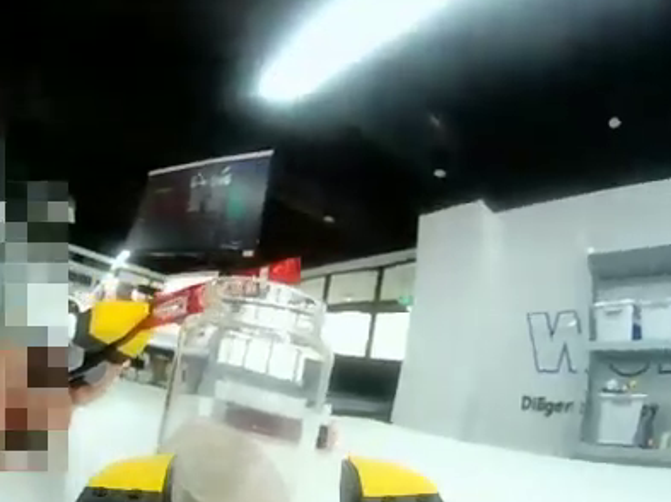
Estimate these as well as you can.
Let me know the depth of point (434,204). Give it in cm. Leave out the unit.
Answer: 336.1
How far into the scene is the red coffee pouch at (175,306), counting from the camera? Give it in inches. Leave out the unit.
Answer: 8.7
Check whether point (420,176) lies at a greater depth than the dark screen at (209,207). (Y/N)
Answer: Y.
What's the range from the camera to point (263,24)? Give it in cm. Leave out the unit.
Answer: 187.4
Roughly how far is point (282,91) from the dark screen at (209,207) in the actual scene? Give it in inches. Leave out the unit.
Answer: 53.1
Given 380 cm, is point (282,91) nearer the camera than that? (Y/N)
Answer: Y.
